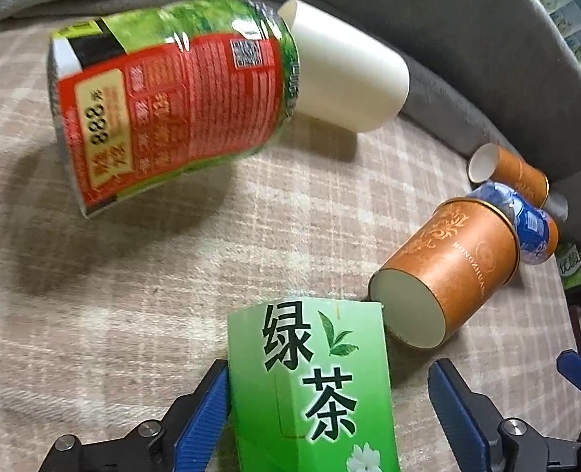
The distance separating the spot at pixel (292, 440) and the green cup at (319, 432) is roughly 0.8 centimetres.
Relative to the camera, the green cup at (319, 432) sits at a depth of 7.8 centimetres.
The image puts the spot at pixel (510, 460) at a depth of 4.9 centimetres.
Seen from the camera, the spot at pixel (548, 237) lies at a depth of 24.0 centimetres.
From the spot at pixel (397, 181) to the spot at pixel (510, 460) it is 22.0 centimetres.
